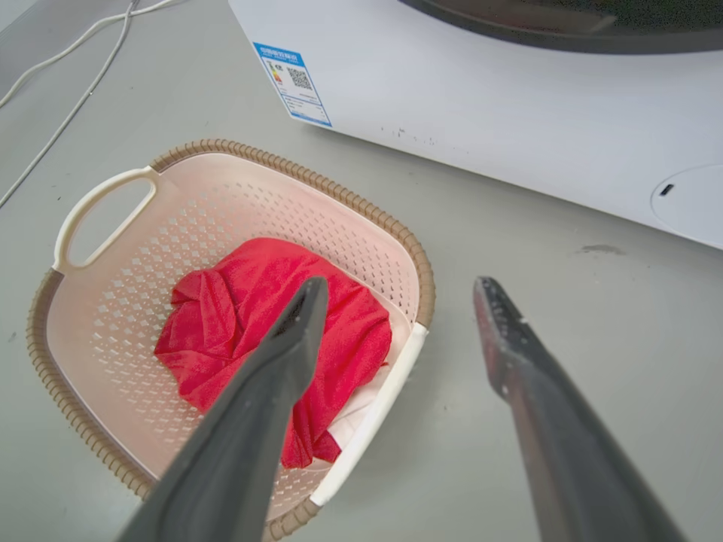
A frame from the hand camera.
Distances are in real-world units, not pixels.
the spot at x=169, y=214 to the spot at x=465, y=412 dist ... 14.9 inches
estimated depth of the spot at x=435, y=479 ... 13.2 inches
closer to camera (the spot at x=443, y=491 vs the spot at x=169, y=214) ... the spot at x=443, y=491
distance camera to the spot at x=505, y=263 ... 15.9 inches
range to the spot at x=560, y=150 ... 13.5 inches
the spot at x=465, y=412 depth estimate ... 13.9 inches
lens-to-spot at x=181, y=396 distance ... 15.7 inches
